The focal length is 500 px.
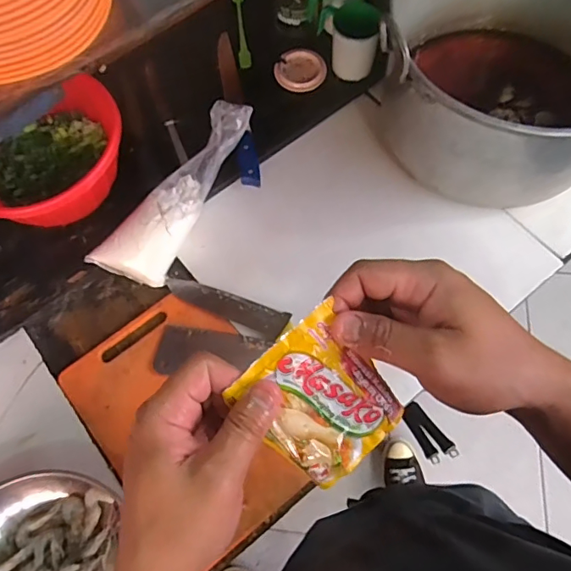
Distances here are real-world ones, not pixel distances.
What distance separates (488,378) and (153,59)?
781 mm

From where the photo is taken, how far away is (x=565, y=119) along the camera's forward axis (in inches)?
29.90

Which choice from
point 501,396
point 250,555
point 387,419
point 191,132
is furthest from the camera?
point 250,555

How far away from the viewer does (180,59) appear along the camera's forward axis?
0.83m

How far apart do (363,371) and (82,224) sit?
57.5 centimetres

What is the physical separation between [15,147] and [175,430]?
0.62m

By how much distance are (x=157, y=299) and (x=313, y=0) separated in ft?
1.78

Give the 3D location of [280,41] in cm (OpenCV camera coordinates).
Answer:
(-0.8, -41.3, 85.6)

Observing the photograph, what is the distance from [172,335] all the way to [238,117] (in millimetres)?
299

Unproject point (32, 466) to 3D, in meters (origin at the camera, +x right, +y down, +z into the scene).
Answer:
(-0.301, 0.215, 0.582)

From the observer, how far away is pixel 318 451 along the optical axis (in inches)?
11.31

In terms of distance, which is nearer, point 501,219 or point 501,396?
point 501,396

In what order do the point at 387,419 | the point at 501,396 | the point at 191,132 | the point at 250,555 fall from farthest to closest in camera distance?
1. the point at 250,555
2. the point at 191,132
3. the point at 387,419
4. the point at 501,396

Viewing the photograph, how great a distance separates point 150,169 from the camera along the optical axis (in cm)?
75.0

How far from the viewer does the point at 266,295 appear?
2.236 feet

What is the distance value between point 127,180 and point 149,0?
0.33 m

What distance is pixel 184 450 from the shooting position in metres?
0.26

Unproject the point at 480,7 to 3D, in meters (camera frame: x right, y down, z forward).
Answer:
(0.286, -0.407, 0.744)

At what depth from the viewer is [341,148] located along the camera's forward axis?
76.2cm

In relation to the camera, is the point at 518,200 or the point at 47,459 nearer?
the point at 47,459

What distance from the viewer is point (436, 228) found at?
2.309ft

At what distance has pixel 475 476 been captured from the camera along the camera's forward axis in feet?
3.77

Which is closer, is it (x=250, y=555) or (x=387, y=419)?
(x=387, y=419)
